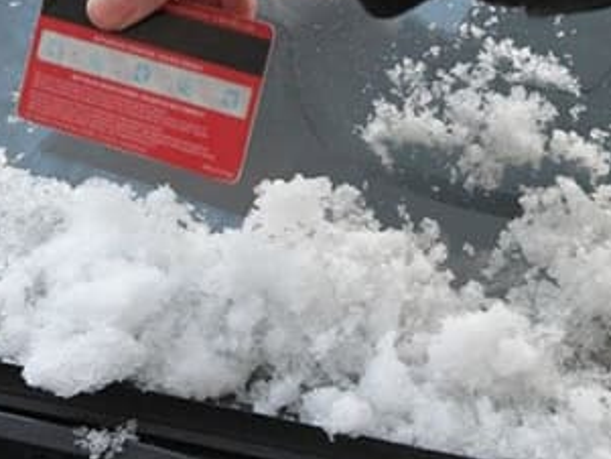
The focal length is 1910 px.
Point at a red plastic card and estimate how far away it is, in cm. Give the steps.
Pixel: (149, 80)
Endpoints: (29, 51), (256, 106)
Apparent span = sqrt((256 - 29)^2 + (106 - 51)^2) = 234 px
Real span ≈ 8.5 cm
Distance = focal length * real span / apparent span = 1910 * 8.5 / 234 = 69.4 cm
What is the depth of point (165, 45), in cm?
69.1
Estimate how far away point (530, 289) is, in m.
0.69
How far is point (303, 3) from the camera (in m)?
0.76
